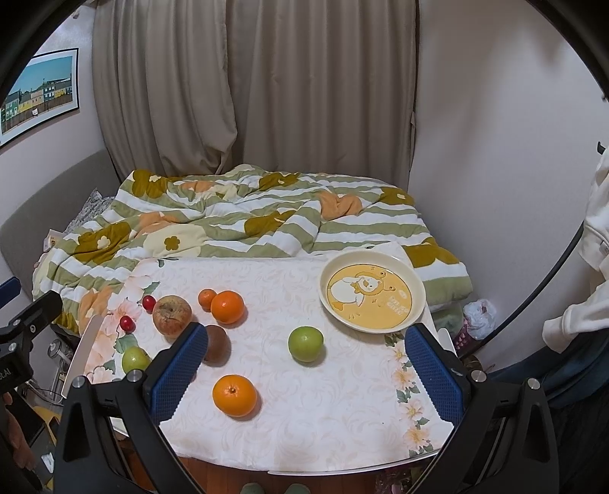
Operator: What is the distance between the camera and the yellow duck plate seen at [372, 292]?
(a) 421 mm
(b) 602 mm
Robot: a
Operator: What is the distance between the camera and the surface at [133, 263]?
(a) 737 mm
(b) 1118 mm
(c) 486 mm
Robot: a
Operator: What is the distance between the camera and the surface at [214, 106]?
(a) 724 mm
(b) 1058 mm
Robot: b
Operator: What is the distance between the camera and the surface at [172, 124]?
(a) 1099 mm
(b) 2335 mm
Robot: a
Operator: What is the distance between the camera and the surface at [331, 380]?
(a) 143 mm
(b) 33 mm
(c) 68 mm
(d) 300 mm
Robot: d
Operator: What is the distance between the camera and the surface at [264, 122]?
(a) 2402 mm
(b) 4694 mm
(c) 1229 mm
Robot: c
Operator: The surface at [136, 153]: less than 800 mm from camera?
(a) Yes
(b) No
Robot: b
